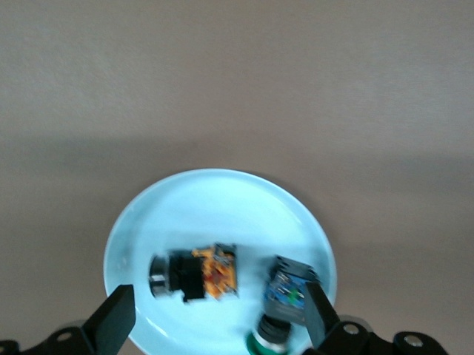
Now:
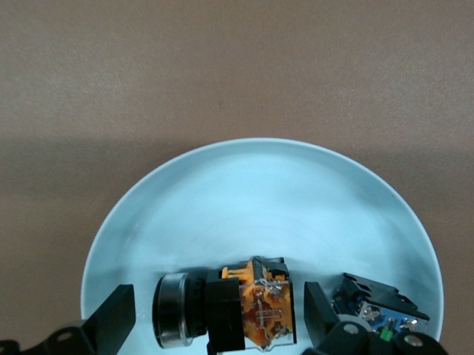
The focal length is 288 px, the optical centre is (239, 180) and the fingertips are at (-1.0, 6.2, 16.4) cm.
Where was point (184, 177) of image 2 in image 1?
[172, 189]
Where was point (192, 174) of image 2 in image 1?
[177, 188]
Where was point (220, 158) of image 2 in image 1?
[194, 179]
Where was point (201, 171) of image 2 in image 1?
[183, 187]
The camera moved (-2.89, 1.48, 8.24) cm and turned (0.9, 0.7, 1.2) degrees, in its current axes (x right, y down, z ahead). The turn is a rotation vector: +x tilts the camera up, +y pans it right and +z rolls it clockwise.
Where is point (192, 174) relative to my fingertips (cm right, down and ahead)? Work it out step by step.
Match in image 1: (177, 188)
Lens distortion: small
Corrected for the turn = (177, 188) rotated by (-0.9, -0.7, -1.2) degrees = (173, 194)
Parallax in y = 194 - 174 = 20 px
Pixels from centre = 194 - 180 = 14 px
Depth = (focal length * move down - pixels from centre * move ahead) / parallax = (288 * 1.48 - 14 * 8.24) / 20 = (426.24 - 115.36) / 20 = 310.88 / 20 = 15.5 cm
Right of the camera = (x - centre x) * depth / focal length = (192 - 239) * 15.5 / 288 = -2.5 cm
Down from the camera = (y - centre y) * depth / focal length = (174 - 180) * 15.5 / 288 = -0.3 cm
From the fingertips = (right, down, depth) - fingertips = (-2.5, -0.3, 15.5) - (-1.0, 6.2, 16.4) = (-1.5, -6.5, -0.9) cm
Between the fingers? no
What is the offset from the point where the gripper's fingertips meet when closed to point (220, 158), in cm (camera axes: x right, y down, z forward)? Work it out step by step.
Match in image 1: (194, 179)
Lens distortion: small
Corrected for the turn = (194, 179) rotated by (-0.9, -0.7, -1.2) degrees = (190, 185)
Parallax in x = 190 - 220 = -30 px
Pixels from centre = 190 - 239 = -49 px
Depth = (focal length * move right - pixels from centre * move ahead) / parallax = (288 * (-2.89) - (-49) * 8.24) / (-30) = (-832.32 - (-403.76)) / (-30) = -428.56 / (-30) = 14.3 cm
Right of the camera = (x - centre x) * depth / focal length = (220 - 239) * 14.3 / 288 = -0.9 cm
Down from the camera = (y - centre y) * depth / focal length = (158 - 180) * 14.3 / 288 = -1.1 cm
From the fingertips = (right, down, depth) - fingertips = (-0.9, -1.1, 14.3) - (-1.0, 6.2, 16.4) = (0.1, -7.3, -2.1) cm
Between the fingers? no
